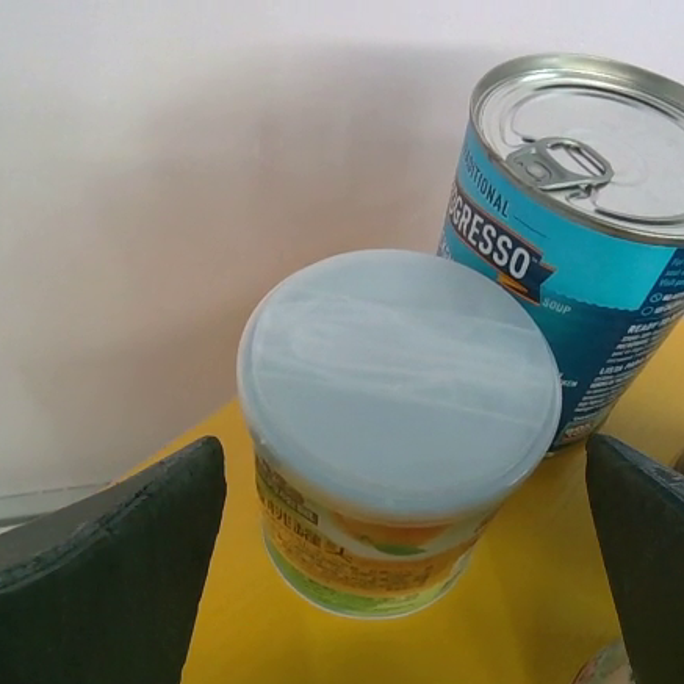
Moving straight along its axis, the tool tip reaches the level of the Progresso can at (608,183) after 5.9 centimetres.
The left/right displacement of the Progresso can at (608,183) relative to the tool tip is 5.3 centimetres right.
Straight-line range from the fingertips to the small pale-lidded can at (399,392): 2.2 centimetres.
